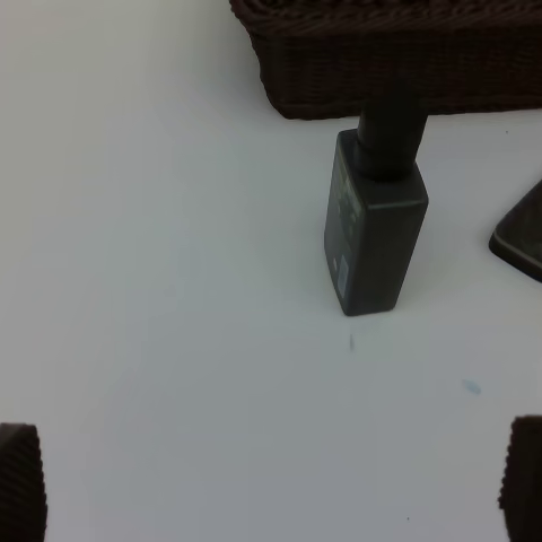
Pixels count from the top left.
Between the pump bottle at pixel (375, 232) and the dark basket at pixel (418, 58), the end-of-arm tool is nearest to the pump bottle.
